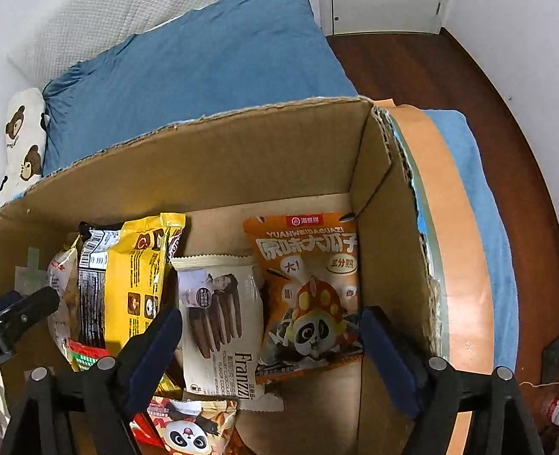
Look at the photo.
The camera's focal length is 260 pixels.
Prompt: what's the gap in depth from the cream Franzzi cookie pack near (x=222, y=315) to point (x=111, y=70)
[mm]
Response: 669 millimetres

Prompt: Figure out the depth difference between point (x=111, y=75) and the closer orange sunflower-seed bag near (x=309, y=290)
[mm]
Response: 666 millimetres

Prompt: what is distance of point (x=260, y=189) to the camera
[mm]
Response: 176 millimetres

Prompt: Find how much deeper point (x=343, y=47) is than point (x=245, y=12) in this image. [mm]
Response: 482 millimetres

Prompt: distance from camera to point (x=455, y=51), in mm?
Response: 1166 millimetres

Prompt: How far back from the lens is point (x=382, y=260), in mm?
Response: 125 millimetres

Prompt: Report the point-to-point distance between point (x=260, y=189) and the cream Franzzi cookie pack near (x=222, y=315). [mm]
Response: 87 millimetres

